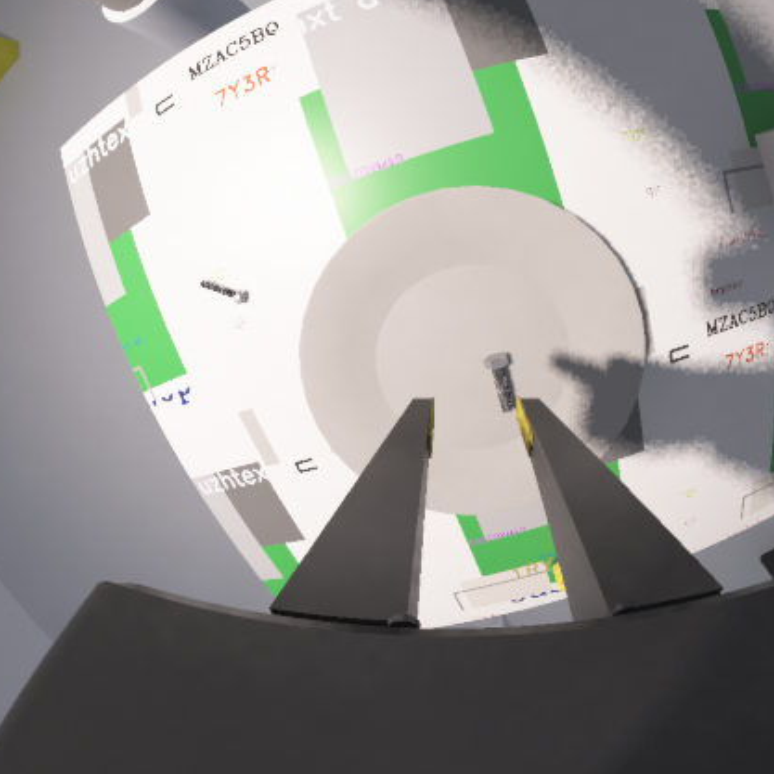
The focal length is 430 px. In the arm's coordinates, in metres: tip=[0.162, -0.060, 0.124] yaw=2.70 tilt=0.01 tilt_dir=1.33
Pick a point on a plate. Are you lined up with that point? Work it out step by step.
Plate: at (457, 312)
Spot straight below the gripper: (463, 316)
Error right in the picture ≈ -0.004 m
Error up in the picture ≈ 0.003 m
Picture right, in the arm's axes = (cos(yaw), sin(yaw)) = (cos(2.70), sin(2.70)) = (-0.904, 0.427)
Picture up, in the arm's axes = (-sin(yaw), cos(yaw)) = (-0.427, -0.904)
Move = error right × picture right + error up × picture up = -0.004 × (-0.904, 0.427) + 0.003 × (-0.427, -0.904) = (0.002, -0.004) m
New position = tip + move = (0.162, -0.060) + (0.002, -0.004) = (0.164, -0.064) m
Distance to move = √(0.002² + (-0.004)²) = 0.004 m
Lined up (within 0.02 m)? 0.004 < 0.02, so yes
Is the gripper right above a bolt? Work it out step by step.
Bolt: at (500, 379)
Spot straight below the gripper: (463, 316)
Error right in the picture ≈ 0.028 m
Error up in the picture ≈ -0.045 m
Picture right, in the arm's axes = (cos(yaw), sin(yaw)) = (cos(2.70), sin(2.70)) = (-0.904, 0.427)
Picture up, in the arm's axes = (-sin(yaw), cos(yaw)) = (-0.427, -0.904)
Move = error right × picture right + error up × picture up = 0.028 × (-0.904, 0.427) + (-0.045) × (-0.427, -0.904) = (-0.006, 0.053) m
New position = tip + move = (0.162, -0.060) + (-0.006, 0.053) = (0.156, -0.007) m
Distance to move = √((-0.006)² + 0.053²) = 0.053 m
Lined up (within 0.02 m)? 0.053 ≥ 0.02, so no
